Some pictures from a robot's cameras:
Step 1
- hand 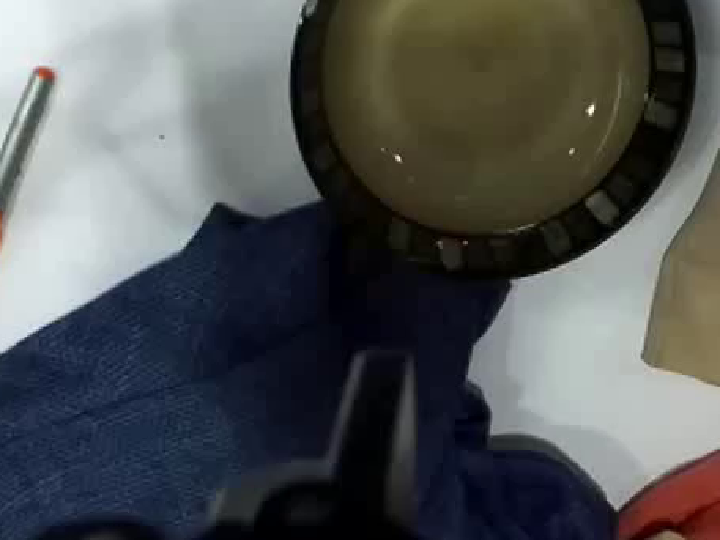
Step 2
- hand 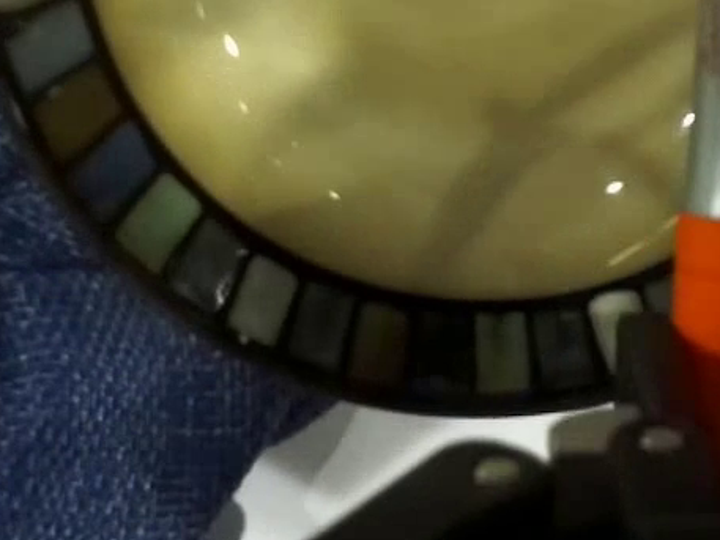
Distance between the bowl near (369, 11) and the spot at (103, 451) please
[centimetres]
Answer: 12.2cm
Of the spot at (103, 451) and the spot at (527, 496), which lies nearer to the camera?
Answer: the spot at (527, 496)
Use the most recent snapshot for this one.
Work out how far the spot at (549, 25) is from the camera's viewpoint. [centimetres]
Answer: 27.2cm
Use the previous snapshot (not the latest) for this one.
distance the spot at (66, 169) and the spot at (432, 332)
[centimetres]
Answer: 20.2cm
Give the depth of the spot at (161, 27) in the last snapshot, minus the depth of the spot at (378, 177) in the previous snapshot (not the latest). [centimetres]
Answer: -34.7cm
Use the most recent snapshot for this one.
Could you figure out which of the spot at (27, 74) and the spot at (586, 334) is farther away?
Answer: the spot at (586, 334)
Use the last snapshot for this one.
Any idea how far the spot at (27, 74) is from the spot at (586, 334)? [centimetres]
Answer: 14.3cm
